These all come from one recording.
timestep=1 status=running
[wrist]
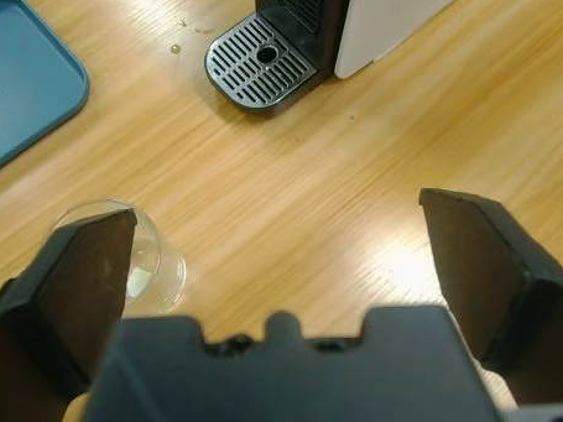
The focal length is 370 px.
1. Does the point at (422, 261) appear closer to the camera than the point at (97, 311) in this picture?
No
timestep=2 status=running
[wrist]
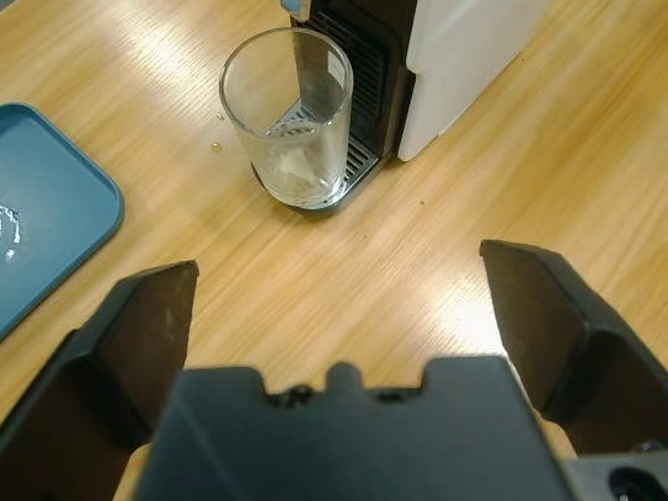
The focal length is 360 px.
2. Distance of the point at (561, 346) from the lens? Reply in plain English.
From the lens, the point at (561, 346) is about 0.080 m away.
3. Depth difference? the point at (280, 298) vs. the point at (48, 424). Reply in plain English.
The front-to-back separation from the point at (48, 424) back to the point at (280, 298) is 0.215 m.
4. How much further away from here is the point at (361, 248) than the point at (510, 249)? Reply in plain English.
The point at (361, 248) is more remote from the camera than the point at (510, 249) by 0.186 m.
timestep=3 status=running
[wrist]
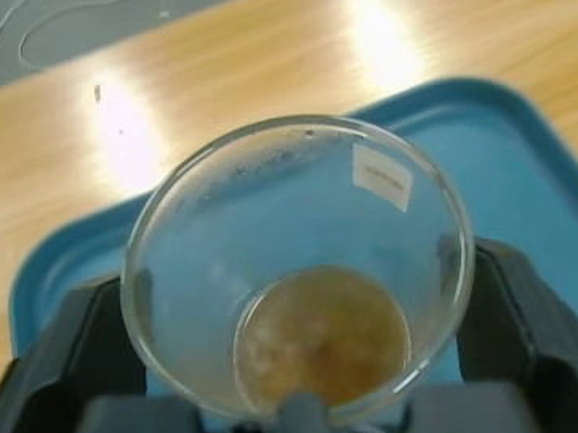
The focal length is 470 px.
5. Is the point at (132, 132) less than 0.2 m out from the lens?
No
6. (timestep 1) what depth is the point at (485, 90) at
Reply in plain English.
The range from the camera to the point at (485, 90) is 0.358 m.
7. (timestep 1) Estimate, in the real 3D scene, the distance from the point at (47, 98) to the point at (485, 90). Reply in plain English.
The distance separating the point at (47, 98) and the point at (485, 90) is roughly 0.407 m.
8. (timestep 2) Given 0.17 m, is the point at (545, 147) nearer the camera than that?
No
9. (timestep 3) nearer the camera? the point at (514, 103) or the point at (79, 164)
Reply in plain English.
Depth-wise, of the point at (514, 103) and the point at (79, 164), the nearer is the point at (514, 103).
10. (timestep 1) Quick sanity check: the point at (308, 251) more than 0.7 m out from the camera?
No
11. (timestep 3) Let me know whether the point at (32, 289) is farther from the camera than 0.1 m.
Yes
